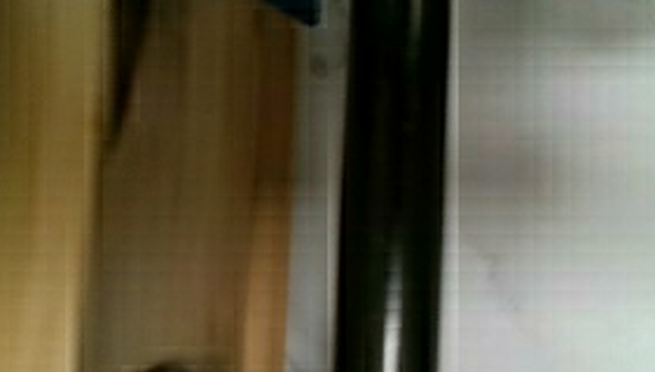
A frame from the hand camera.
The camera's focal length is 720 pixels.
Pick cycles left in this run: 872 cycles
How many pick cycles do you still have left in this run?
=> 872 cycles
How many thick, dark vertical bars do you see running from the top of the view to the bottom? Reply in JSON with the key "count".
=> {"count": 1}
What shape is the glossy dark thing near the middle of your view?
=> It's a long, straight, upright strip.
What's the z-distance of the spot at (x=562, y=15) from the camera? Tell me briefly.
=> Estimated at 22.6 centimeters.
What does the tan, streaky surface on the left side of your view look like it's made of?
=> Wood
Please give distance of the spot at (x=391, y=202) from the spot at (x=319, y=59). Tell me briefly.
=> ~11.1 centimeters
